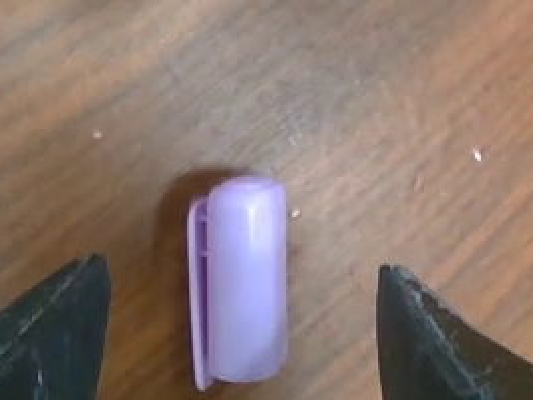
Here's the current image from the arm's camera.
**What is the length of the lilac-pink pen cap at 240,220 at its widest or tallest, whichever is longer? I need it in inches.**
1.6 inches

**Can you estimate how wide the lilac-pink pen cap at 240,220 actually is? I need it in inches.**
0.8 inches

